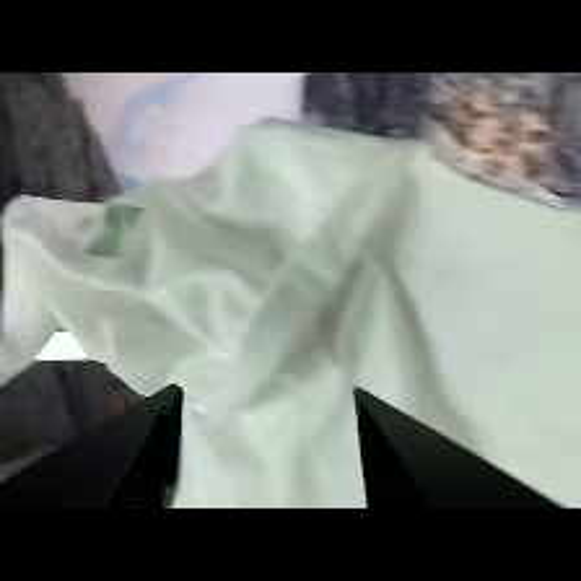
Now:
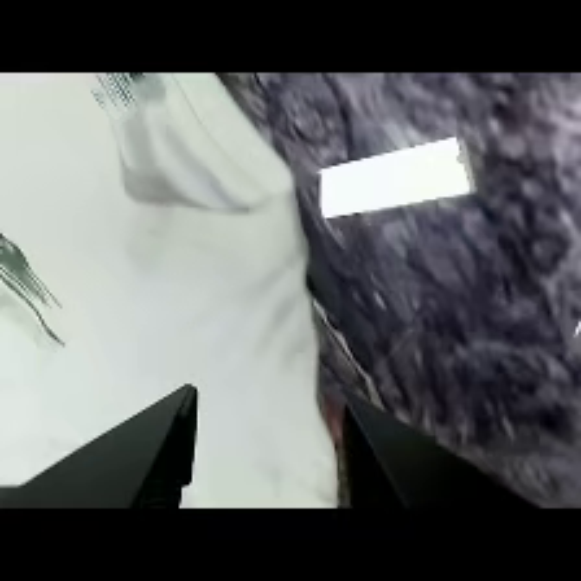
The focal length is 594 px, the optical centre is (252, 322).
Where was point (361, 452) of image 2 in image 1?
on the gripper
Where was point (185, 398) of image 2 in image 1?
on the gripper
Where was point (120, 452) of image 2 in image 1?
on the gripper
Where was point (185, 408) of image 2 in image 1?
on the gripper
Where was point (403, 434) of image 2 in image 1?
on the gripper
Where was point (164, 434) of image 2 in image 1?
on the gripper
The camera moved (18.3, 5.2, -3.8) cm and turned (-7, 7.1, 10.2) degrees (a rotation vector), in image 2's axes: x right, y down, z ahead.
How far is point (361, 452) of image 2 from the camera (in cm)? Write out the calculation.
Same point in image 1: it moves with the camera, so can't triangulate
Depth ≈ 14.0 cm
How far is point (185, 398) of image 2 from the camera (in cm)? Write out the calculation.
Same point in image 1: it moves with the camera, so can't triangulate
Depth ≈ 15.5 cm
